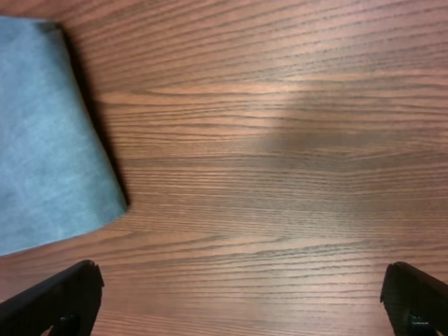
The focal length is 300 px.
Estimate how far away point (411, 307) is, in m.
0.08
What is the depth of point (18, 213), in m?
0.35
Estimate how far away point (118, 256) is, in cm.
38.1
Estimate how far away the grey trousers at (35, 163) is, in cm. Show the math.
True size ≈ 25.1 cm
Edge pixels: (35, 20), (35, 245)
Size in the image = 245 - 20 = 225 px
Depth = focal length * true size / size in the image = 300 * 25.1 / 225 = 33.5 cm
